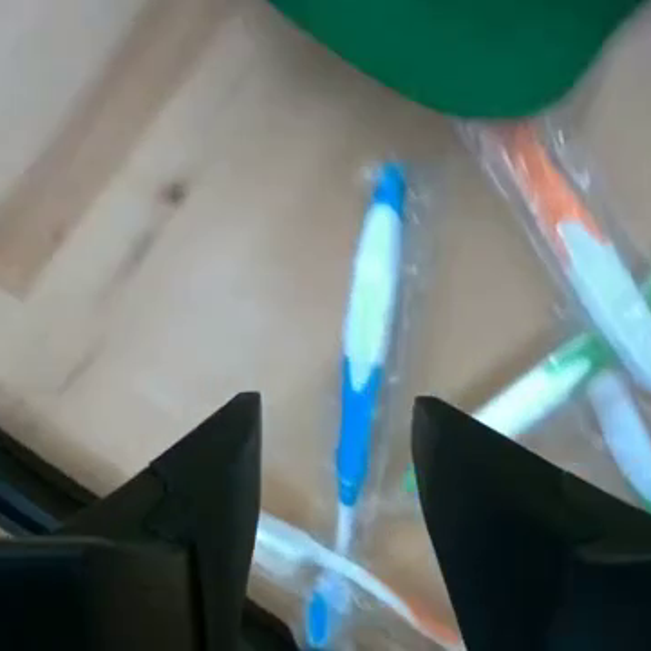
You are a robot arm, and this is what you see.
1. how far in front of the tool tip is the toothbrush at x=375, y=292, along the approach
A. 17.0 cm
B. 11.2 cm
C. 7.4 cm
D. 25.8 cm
C
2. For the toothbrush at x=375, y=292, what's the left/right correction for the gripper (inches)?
right 0.6 in
